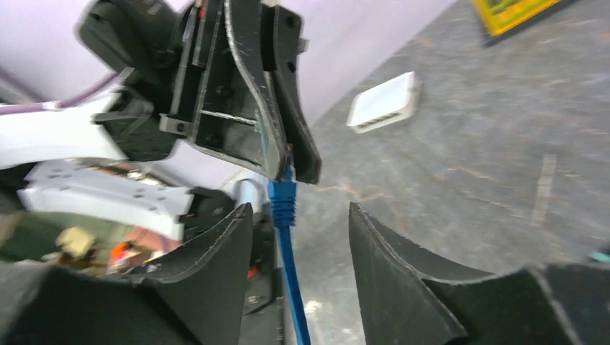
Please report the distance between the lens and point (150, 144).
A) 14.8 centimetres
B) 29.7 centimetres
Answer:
B) 29.7 centimetres
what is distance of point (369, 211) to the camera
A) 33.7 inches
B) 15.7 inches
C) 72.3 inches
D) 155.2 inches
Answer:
B) 15.7 inches
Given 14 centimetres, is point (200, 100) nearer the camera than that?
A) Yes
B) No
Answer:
B) No
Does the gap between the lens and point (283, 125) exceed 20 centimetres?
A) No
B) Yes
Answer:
A) No
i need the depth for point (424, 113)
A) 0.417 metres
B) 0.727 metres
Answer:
A) 0.417 metres
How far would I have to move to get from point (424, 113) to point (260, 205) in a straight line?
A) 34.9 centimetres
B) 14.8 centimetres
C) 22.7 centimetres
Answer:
A) 34.9 centimetres
